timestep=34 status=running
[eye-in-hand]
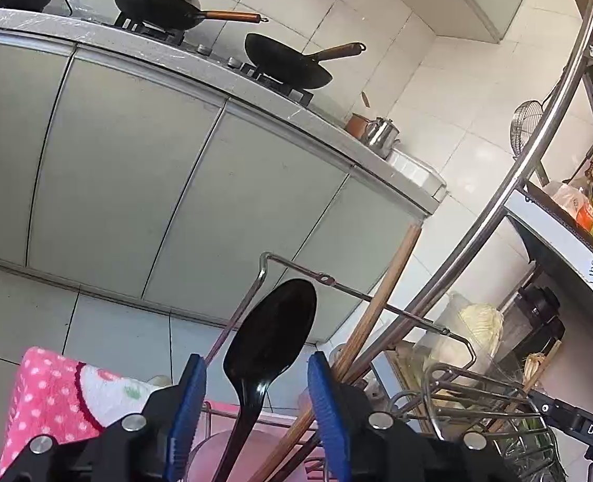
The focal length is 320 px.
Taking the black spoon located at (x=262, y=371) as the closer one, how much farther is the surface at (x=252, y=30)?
The surface at (x=252, y=30) sits 0.966 metres further back.
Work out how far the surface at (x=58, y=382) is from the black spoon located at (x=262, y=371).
Best guess: 0.227 metres.
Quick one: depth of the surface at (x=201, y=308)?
That's 1.027 metres.
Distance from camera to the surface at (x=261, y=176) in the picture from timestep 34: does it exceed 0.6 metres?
Yes.
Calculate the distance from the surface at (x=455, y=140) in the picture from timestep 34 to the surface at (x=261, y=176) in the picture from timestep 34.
It comes to 0.771 metres.
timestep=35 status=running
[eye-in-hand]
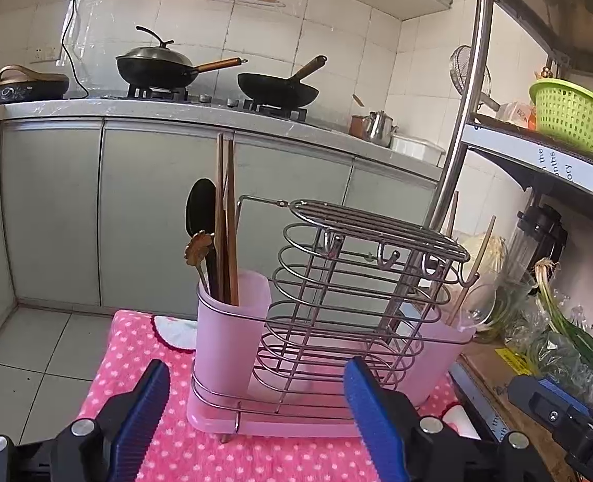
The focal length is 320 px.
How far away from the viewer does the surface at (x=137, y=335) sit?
Approximately 0.363 metres.
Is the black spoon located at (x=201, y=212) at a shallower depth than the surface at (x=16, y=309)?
Yes.
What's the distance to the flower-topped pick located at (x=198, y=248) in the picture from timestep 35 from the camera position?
0.220 metres.
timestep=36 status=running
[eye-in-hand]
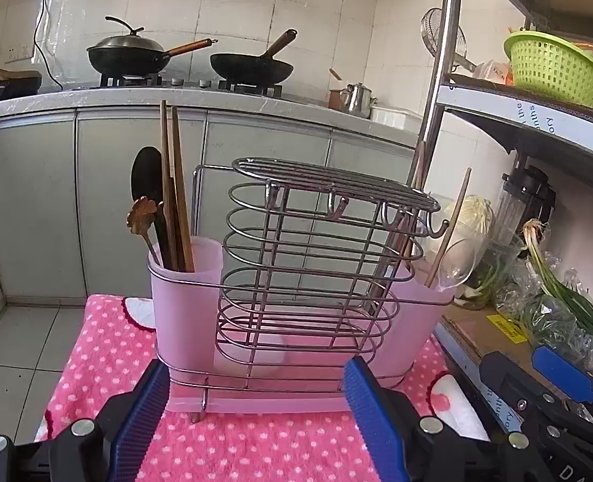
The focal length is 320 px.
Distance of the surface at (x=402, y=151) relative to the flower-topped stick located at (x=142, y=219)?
Close to 1.089 metres.
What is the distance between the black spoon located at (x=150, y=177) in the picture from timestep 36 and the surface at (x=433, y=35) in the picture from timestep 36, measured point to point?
About 0.631 metres, straight-line.
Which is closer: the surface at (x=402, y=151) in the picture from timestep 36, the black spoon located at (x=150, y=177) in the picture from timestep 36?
Pretty sure it's the black spoon located at (x=150, y=177) in the picture from timestep 36.
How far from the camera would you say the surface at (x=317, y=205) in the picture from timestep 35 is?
Looks like 0.254 metres.
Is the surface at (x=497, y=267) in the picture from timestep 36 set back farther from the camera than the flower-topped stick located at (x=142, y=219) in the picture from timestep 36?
Yes.
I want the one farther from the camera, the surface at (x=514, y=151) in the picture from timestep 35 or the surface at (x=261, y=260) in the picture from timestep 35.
It's the surface at (x=261, y=260) in the picture from timestep 35.
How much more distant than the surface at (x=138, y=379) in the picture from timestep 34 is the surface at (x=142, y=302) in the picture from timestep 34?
My estimate is 0.176 metres.
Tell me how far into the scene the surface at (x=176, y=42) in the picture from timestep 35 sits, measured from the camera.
1.184 metres or so.
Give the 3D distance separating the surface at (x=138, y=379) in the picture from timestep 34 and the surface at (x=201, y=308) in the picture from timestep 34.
The distance is about 0.332 metres.
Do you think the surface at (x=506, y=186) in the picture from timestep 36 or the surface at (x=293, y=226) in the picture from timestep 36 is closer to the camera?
That's the surface at (x=506, y=186) in the picture from timestep 36.
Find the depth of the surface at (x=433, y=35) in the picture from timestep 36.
Looks like 0.526 metres.
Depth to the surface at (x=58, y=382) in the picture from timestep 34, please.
Close to 0.204 metres.
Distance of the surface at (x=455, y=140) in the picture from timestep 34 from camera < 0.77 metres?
No.
